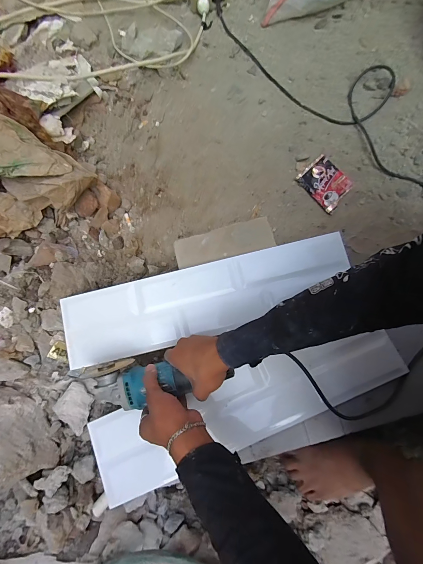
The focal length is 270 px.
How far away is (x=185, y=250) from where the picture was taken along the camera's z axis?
57.6 cm

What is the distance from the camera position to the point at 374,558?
492mm

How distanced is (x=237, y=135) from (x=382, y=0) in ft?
1.593

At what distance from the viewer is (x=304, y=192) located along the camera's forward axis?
0.631 meters

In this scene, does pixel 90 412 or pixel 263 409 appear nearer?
pixel 263 409

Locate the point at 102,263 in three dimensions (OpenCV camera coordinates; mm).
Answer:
(-254, -43, 622)

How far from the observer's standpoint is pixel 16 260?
56.6 centimetres

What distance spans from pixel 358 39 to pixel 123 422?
1017 mm

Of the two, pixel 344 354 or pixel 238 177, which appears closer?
pixel 344 354

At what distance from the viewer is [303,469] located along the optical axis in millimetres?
497

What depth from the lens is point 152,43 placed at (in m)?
0.674

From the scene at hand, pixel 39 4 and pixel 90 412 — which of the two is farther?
pixel 39 4

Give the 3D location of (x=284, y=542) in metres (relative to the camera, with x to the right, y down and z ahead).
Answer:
(0.077, 0.277, 0.283)

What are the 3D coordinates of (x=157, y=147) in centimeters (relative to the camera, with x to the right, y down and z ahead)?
(-13.7, -34.1, 67.6)

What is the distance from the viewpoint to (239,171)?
26.01 inches

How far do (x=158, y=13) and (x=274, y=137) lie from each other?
1.612ft

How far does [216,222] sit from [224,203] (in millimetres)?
51

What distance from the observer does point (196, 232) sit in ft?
2.158

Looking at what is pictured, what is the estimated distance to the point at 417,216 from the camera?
597 mm

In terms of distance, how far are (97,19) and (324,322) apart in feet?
3.214

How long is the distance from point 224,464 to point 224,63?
0.894 metres
